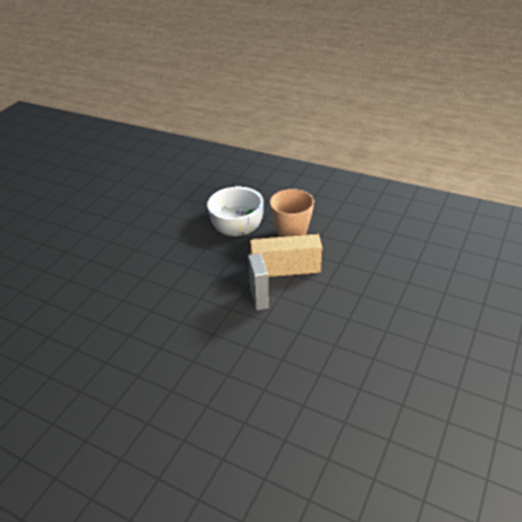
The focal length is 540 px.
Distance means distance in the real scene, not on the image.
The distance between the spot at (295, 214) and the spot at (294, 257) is 76 millimeters.
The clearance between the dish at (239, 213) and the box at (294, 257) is 75 millimeters.
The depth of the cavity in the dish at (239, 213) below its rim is 37 millimeters.
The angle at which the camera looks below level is 41°.
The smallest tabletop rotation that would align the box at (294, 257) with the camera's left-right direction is 5°.
